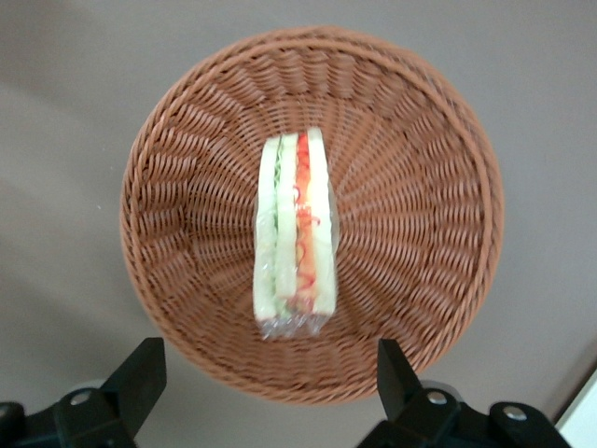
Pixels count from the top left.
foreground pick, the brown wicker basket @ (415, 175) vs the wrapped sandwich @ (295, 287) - The wrapped sandwich
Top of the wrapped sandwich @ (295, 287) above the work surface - 13.0 centimetres
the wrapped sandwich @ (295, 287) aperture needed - 4.9 centimetres
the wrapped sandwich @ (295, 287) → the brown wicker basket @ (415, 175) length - 15.8 centimetres
